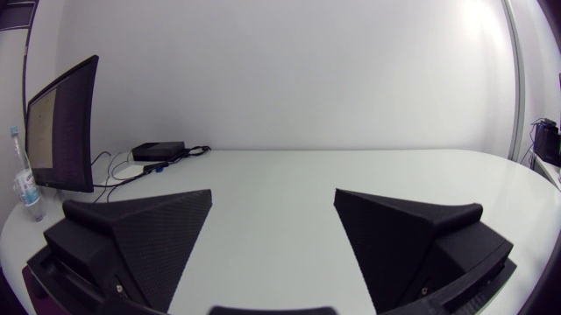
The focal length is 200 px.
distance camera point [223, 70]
76.3 centimetres
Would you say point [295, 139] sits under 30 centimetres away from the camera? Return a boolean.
false
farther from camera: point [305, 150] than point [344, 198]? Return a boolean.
true
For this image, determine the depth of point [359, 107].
72.4 centimetres
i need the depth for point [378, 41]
63.1 centimetres
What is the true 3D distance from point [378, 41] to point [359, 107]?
28.5 centimetres
